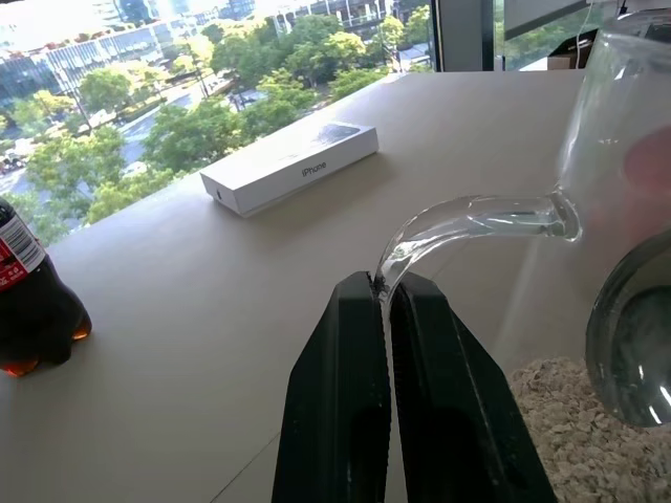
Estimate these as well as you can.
> Is pixel (88, 322) nearer the camera than pixel (280, 172), or is it the reverse?
pixel (88, 322)
> Is pixel (40, 256) nearer to the point the photo was taken from than pixel (234, 194)? Write 1 for yes and 0 for no.
1
> Estimate depth: pixel (368, 321). (in centimetres) Number only.
7.2
> Is pixel (475, 365) out past 3 cm from the camera? Write 1 for yes and 0 for no.
1
> How far is pixel (88, 322) from pixel (214, 166), in centimetres? Number only.
23.7
